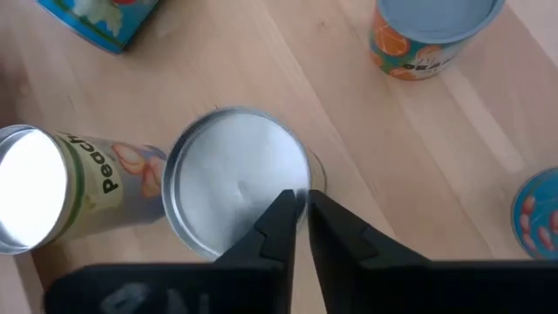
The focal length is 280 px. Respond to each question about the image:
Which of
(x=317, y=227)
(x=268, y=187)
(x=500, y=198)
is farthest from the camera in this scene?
(x=500, y=198)

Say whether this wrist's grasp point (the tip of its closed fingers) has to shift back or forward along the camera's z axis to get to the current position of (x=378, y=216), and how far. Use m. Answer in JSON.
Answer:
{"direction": "forward", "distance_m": 0.090}

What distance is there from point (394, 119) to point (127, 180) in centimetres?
18.7

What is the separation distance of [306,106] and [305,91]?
0.013m

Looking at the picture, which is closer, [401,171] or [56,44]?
[401,171]

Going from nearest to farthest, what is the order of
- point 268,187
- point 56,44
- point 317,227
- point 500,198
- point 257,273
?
point 257,273, point 317,227, point 268,187, point 500,198, point 56,44

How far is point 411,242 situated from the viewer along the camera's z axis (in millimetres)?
193

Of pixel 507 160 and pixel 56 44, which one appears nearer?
pixel 507 160

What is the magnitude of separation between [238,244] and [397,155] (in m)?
0.166

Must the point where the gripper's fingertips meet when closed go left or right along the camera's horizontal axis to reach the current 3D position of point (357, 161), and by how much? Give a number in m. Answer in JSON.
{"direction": "right", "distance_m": 0.047}

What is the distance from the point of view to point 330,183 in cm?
20.9

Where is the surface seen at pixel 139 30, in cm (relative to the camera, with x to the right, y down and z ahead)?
(-13.1, -11.8, 26.4)

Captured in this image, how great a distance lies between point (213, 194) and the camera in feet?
0.395

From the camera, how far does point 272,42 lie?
0.758 ft

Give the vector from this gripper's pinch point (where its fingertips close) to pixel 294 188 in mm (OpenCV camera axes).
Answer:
(-5, -6, 2)

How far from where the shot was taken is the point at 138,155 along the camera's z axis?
0.201 meters

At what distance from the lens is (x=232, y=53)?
239 millimetres

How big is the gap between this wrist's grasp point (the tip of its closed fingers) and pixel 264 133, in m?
0.034

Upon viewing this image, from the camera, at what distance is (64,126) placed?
273 millimetres

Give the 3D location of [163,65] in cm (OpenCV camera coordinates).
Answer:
(-10.4, -8.2, 25.4)

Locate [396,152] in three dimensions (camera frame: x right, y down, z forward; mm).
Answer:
(83, -3, 200)

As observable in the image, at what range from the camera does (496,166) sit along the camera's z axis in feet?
0.607

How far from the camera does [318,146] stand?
0.701 ft

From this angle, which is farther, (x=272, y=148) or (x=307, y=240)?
(x=307, y=240)

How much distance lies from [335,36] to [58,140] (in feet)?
0.643

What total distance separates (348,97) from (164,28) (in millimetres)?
179

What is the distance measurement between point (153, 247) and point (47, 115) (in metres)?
0.177
